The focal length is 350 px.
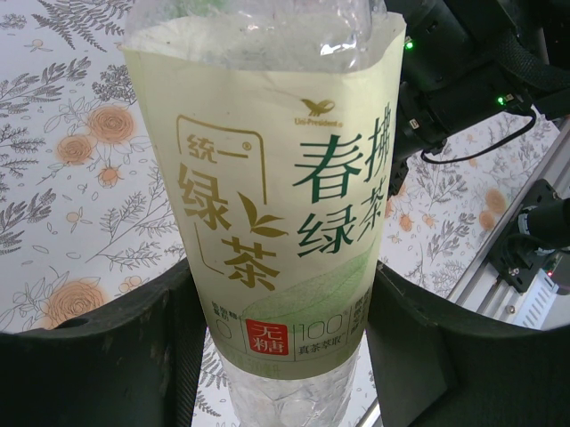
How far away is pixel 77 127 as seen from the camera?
32.4 centimetres

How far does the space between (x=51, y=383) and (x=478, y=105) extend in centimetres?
26.5

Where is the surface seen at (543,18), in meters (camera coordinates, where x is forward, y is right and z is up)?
(0.210, 0.159, 0.119)

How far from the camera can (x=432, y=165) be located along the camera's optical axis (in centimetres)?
47.7

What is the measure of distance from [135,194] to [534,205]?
54.6 cm

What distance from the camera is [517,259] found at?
470 millimetres

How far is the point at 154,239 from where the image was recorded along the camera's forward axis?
32.1cm

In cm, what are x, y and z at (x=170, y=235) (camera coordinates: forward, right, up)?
(32.7, -10.4, -2.0)

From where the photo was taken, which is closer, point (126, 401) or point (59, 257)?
point (126, 401)

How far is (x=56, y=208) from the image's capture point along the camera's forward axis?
11.77 inches

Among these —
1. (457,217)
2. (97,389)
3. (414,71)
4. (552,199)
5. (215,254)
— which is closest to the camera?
(97,389)

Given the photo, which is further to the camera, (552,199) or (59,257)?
(552,199)

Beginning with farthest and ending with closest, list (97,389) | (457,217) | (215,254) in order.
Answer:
(457,217) > (215,254) > (97,389)

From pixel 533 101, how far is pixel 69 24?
41.2 centimetres

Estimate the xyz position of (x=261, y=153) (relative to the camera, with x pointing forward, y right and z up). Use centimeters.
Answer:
(7.2, -0.4, 1.3)

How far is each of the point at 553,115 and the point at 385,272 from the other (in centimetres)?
18.2

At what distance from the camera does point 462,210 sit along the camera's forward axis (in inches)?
18.61

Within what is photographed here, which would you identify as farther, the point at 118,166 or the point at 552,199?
the point at 552,199

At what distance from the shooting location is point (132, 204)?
0.323m

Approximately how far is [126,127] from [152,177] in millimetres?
57

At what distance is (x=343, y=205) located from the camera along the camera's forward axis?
0.271 ft

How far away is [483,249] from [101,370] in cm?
50.6

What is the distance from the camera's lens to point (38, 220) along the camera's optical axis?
0.292m
